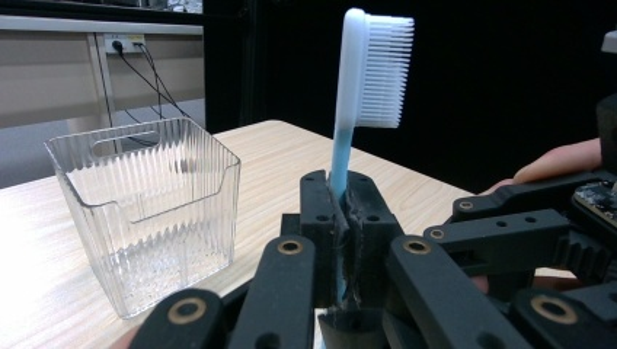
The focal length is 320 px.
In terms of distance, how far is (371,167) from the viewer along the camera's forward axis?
0.489 m

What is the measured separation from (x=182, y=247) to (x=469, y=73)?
2.549 ft

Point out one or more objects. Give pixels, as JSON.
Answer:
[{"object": "clear box", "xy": [149, 211]}]

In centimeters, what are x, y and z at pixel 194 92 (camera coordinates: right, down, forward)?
(-58.8, -42.5, 164.2)

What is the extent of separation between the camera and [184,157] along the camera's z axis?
29.8 cm

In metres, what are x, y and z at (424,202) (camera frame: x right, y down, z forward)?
(0.155, 0.039, 0.415)

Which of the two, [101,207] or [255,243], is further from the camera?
[255,243]

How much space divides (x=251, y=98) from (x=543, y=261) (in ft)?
4.168

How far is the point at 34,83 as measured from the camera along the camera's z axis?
118.8cm

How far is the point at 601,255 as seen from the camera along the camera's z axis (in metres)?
0.107

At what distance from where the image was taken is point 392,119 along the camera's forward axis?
3.54 inches

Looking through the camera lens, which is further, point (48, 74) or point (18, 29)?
point (48, 74)

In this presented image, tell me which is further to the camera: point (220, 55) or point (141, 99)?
point (141, 99)

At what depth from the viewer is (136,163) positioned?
10.81 inches

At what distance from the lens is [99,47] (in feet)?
4.246

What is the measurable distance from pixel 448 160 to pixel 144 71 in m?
1.336

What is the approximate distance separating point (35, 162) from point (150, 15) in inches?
45.97

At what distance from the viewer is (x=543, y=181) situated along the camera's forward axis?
14.1cm
